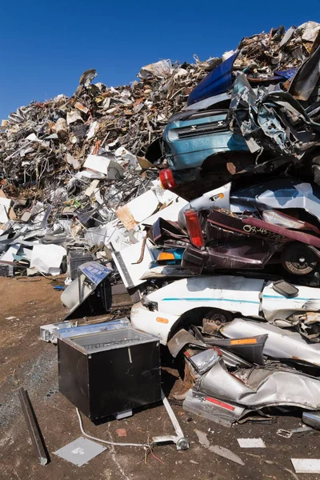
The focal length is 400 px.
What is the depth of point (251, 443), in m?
3.24
